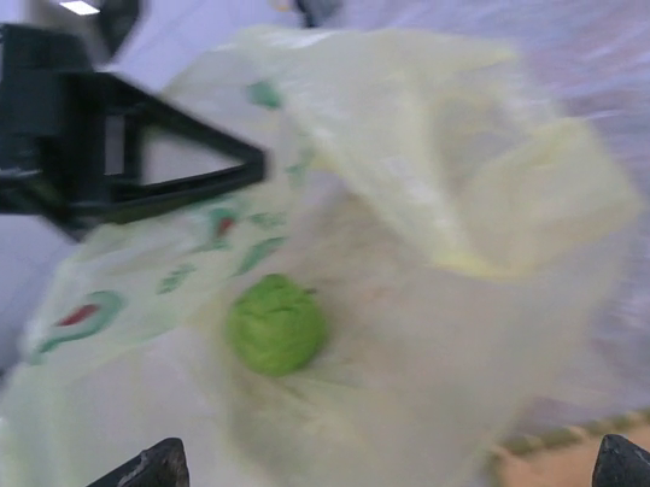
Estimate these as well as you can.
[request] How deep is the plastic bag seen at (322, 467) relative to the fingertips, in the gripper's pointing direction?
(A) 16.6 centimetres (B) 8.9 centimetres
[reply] A
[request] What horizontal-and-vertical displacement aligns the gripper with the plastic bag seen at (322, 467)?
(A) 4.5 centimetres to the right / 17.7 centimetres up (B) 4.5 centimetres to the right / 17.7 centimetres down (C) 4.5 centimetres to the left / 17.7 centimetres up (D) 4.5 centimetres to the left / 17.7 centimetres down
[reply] D
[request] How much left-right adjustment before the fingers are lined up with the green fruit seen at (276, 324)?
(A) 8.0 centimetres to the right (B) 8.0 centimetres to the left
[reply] B
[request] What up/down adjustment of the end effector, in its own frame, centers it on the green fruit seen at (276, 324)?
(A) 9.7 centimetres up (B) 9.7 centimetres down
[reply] B
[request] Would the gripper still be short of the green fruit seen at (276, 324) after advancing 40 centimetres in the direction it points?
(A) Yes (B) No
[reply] B
